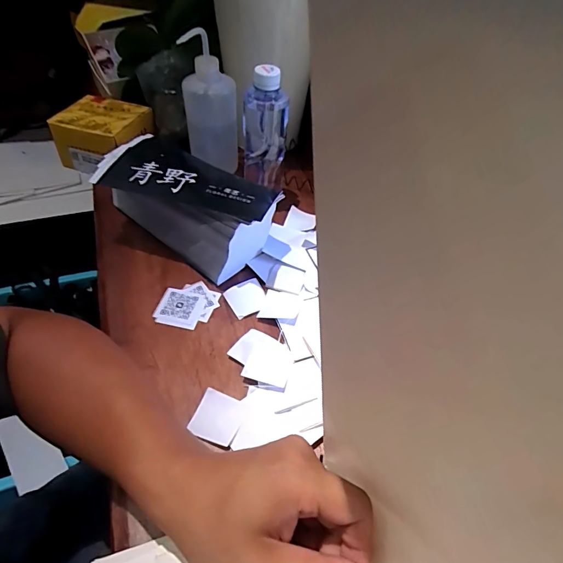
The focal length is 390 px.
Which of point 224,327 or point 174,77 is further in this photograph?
point 174,77

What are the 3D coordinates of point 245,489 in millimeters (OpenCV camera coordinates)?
(-21, 117, 222)

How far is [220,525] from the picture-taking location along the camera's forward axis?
0.720ft

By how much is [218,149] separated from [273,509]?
48.5cm

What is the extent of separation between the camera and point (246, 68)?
0.764 metres

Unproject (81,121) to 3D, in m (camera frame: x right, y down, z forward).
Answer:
(-0.292, -0.233, 0.575)

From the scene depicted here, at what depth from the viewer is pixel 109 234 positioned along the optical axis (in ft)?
1.707

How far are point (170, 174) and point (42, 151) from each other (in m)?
0.760

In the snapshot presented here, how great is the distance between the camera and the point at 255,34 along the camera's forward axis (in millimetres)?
670

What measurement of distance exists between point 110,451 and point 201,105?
43.8cm

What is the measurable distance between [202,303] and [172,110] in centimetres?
35.9

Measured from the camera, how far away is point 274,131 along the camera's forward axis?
52.1 cm

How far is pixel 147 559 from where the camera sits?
0.268 m

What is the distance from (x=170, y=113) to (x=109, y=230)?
0.239 m

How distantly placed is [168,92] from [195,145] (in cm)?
12.2

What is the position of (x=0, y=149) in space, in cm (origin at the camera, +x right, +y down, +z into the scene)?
(-72.6, -34.2, 102.0)

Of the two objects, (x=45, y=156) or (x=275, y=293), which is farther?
(x=45, y=156)

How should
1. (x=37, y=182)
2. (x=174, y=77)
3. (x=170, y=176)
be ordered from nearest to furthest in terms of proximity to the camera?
(x=170, y=176) → (x=174, y=77) → (x=37, y=182)

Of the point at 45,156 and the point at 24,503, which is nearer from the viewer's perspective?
the point at 24,503

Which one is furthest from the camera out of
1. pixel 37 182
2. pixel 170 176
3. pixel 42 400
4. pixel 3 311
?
pixel 37 182

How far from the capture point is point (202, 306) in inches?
18.01

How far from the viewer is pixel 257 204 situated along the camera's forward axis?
1.428ft

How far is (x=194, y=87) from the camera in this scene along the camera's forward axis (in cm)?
52.5
